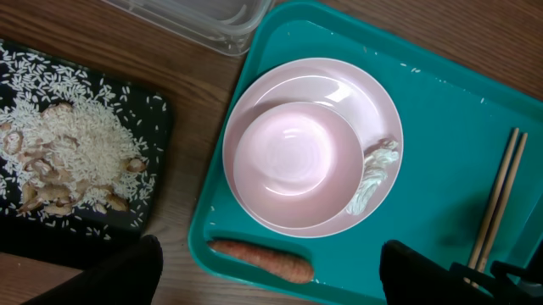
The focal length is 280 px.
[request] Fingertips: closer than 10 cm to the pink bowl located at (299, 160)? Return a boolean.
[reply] False
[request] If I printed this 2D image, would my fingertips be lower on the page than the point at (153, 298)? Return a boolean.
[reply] False.
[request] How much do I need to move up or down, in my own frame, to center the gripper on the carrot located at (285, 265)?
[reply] Down: 17.3 cm.
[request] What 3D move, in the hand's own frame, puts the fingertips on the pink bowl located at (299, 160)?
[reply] Right: 2.9 cm, then down: 6.4 cm, then forward: 18.9 cm.
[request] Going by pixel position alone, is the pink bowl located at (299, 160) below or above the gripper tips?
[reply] Above.
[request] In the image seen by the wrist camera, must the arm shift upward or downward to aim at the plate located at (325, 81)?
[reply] Up.
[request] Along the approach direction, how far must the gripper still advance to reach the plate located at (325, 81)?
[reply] 20.8 cm.
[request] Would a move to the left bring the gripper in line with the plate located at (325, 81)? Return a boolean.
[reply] False
